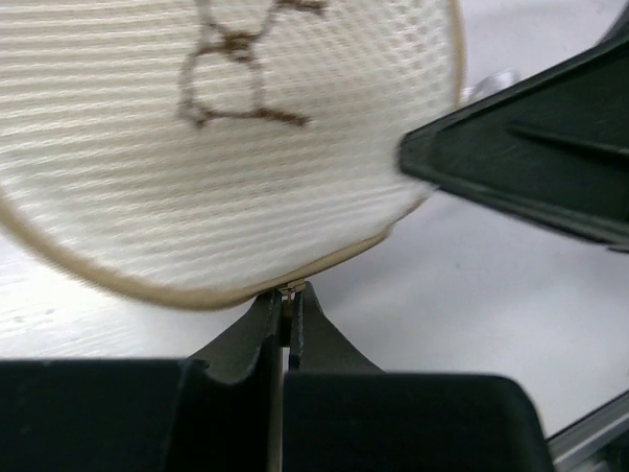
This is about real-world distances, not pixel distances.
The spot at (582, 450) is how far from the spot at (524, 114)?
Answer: 0.289 meters
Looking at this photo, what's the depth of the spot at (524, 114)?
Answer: 0.126 meters
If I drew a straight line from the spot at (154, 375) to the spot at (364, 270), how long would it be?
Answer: 0.246 meters
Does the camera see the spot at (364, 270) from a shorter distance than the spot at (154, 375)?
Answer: nope
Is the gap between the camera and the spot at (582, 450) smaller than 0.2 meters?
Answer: nope
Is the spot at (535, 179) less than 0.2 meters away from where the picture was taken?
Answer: yep
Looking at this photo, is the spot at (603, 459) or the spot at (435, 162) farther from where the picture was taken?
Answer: the spot at (603, 459)
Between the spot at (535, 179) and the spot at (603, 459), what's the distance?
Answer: 0.292 meters
